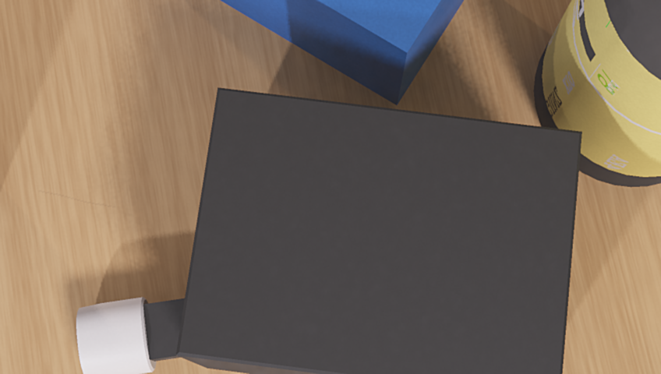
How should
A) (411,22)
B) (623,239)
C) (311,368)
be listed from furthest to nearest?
(623,239)
(411,22)
(311,368)

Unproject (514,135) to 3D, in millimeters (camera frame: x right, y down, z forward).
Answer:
(46, -13, 271)

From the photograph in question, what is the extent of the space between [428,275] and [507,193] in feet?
0.094

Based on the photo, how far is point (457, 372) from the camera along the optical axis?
10.20 inches

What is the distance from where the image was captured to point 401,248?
265mm

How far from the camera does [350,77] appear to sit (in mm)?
344

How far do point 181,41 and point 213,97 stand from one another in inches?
0.85

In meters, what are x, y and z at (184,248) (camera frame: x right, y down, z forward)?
(-0.045, 0.019, 0.333)

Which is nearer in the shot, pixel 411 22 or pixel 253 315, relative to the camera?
pixel 253 315

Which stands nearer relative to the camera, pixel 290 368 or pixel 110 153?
pixel 290 368

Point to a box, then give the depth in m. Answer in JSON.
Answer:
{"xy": [379, 241], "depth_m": 0.266}

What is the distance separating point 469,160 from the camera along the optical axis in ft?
0.886

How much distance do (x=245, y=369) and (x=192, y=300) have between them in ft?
0.132

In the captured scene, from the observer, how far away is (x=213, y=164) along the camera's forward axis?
0.886ft

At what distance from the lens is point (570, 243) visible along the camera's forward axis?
10.46 inches

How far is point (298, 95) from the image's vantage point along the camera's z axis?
1.126 feet

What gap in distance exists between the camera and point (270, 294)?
0.263 metres
